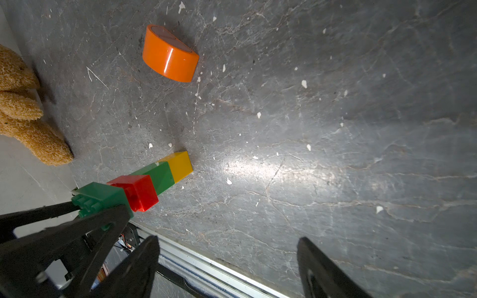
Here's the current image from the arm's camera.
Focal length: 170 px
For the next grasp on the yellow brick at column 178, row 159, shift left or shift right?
left
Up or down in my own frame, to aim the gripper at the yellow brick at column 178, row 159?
down
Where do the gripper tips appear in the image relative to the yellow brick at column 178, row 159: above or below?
below
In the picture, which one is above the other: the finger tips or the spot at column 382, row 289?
the finger tips
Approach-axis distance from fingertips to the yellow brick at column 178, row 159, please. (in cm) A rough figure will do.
14cm
